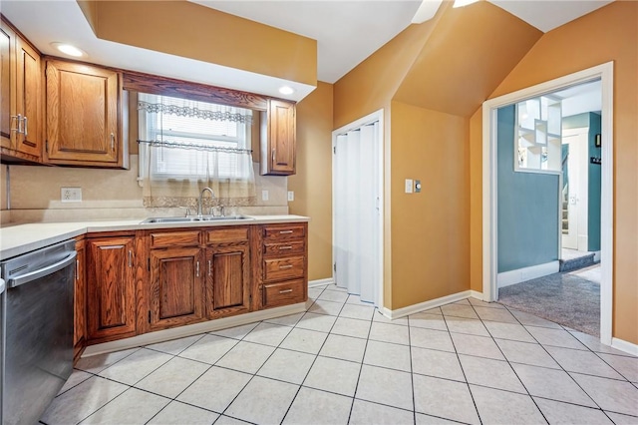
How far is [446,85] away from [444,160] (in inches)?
27.9

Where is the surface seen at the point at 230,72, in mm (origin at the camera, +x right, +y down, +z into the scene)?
(-714, -1134, 2176)

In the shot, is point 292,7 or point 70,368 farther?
point 292,7

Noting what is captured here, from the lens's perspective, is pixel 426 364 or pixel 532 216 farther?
pixel 532 216

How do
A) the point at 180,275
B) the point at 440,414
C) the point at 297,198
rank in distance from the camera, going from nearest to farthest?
the point at 440,414 < the point at 180,275 < the point at 297,198

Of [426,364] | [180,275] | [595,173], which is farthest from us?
[595,173]

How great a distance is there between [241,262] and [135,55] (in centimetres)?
172

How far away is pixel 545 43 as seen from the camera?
2393 mm

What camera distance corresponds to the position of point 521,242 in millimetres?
3480

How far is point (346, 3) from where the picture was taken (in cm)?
201

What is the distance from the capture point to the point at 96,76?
2.01 m

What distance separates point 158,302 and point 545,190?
15.7 ft

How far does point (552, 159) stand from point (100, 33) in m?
5.27

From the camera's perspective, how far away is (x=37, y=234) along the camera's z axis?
1.44 m

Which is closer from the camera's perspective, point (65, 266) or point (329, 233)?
point (65, 266)

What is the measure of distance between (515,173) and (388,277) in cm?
230

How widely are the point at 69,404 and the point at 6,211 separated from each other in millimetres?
1481

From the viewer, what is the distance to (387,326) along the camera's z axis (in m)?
2.30

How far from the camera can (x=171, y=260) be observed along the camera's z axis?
202cm

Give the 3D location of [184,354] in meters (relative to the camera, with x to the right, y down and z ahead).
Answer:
(-0.92, 0.98, 1.85)

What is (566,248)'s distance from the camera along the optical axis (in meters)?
4.91

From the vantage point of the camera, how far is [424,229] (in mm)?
2670

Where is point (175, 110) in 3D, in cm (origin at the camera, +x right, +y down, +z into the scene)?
(-130, -93, 243)
